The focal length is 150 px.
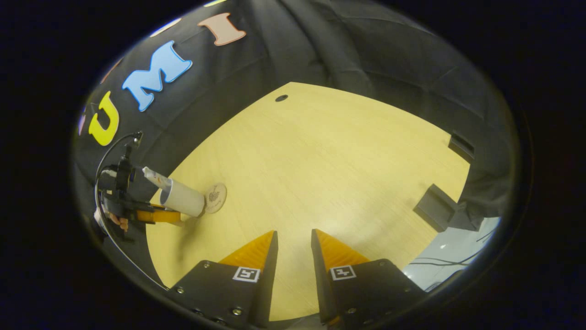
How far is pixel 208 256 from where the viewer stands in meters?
0.266

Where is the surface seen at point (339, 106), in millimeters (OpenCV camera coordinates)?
(140, -233, 363)

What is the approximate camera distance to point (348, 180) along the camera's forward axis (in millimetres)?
244

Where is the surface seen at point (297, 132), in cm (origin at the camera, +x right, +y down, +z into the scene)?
(2.1, -13.3, 36.1)

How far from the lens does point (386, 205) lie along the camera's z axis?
194 millimetres

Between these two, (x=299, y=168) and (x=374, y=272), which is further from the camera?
(x=299, y=168)

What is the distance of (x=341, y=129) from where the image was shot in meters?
0.310

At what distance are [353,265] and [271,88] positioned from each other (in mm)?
827

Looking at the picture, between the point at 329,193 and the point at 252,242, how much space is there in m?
0.167

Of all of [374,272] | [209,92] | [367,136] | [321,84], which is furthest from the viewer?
[321,84]

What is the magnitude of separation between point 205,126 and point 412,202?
2.706ft

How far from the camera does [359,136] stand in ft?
0.924

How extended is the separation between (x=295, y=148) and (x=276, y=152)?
0.158 feet

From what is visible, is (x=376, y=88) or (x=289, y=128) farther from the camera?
(x=376, y=88)

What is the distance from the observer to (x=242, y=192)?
1.066 ft

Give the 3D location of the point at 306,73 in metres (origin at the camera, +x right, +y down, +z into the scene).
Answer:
(0.097, -0.670, 0.642)

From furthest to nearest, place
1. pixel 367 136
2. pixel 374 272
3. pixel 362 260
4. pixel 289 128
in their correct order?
pixel 289 128 > pixel 367 136 > pixel 362 260 > pixel 374 272

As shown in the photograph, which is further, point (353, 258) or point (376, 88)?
point (376, 88)

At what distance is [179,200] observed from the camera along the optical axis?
281 millimetres

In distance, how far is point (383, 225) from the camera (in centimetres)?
18.1

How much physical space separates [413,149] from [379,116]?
0.431ft

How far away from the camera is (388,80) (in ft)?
1.476

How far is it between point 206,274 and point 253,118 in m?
0.553
